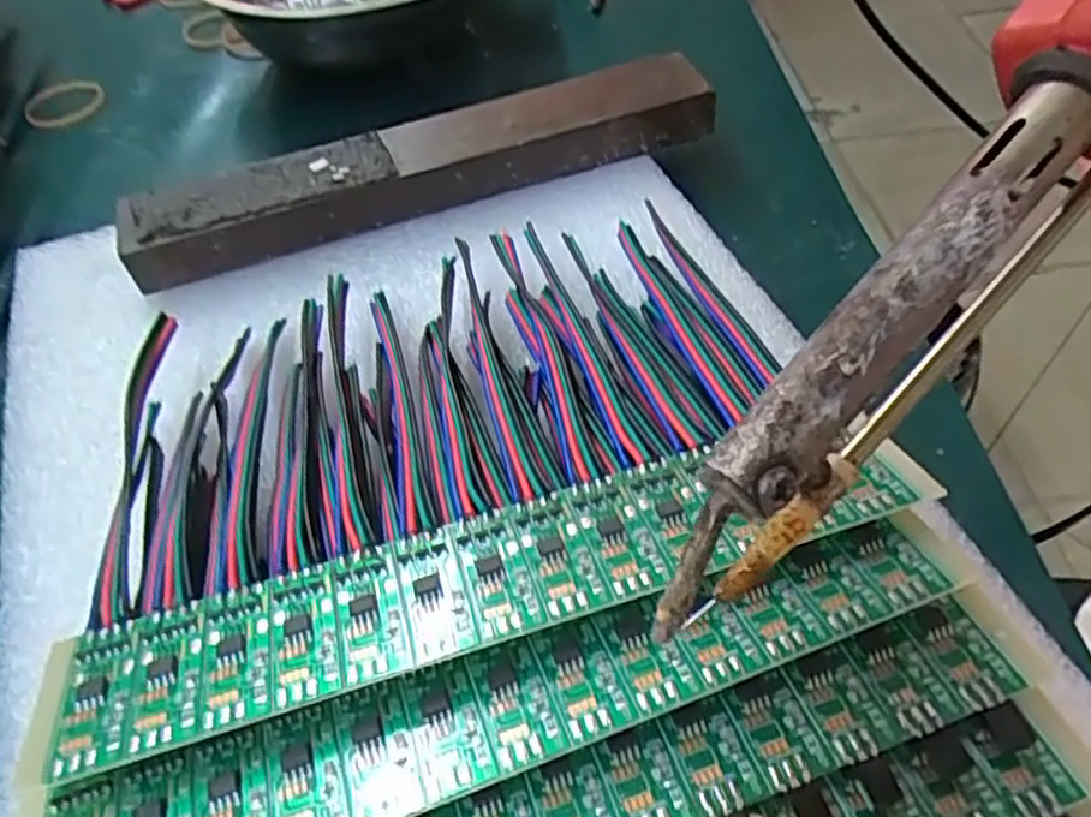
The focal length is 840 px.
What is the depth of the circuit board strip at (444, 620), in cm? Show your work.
Edge pixels: (64, 720), (906, 456)
Physical size: about 16.4 cm
Size in pixels = sqrt((906 - 64)^2 + (720 - 456)^2) = 882 px
Depth = focal length * physical size / size in pixels = 840 * 16.4 / 882 = 15.6 cm
